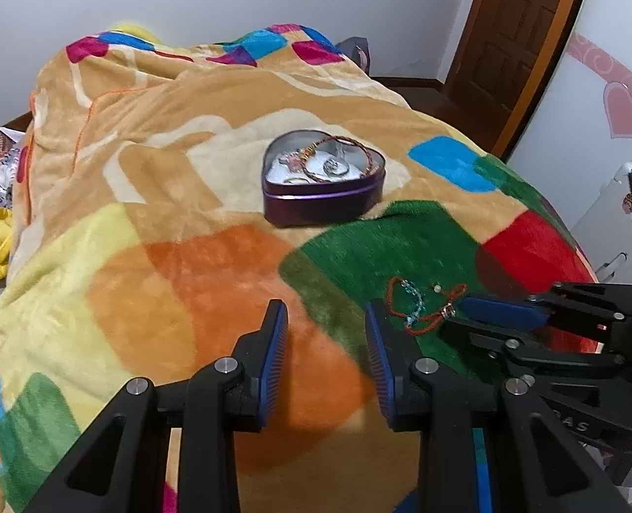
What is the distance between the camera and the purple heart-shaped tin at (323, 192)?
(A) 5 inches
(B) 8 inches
(B)
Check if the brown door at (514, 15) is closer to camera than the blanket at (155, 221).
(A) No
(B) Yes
(A)
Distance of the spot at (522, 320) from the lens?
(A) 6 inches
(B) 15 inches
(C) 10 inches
(A)
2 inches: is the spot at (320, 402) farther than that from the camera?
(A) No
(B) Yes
(B)
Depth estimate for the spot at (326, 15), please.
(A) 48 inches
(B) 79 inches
(A)
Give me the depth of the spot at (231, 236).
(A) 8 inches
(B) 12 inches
(A)
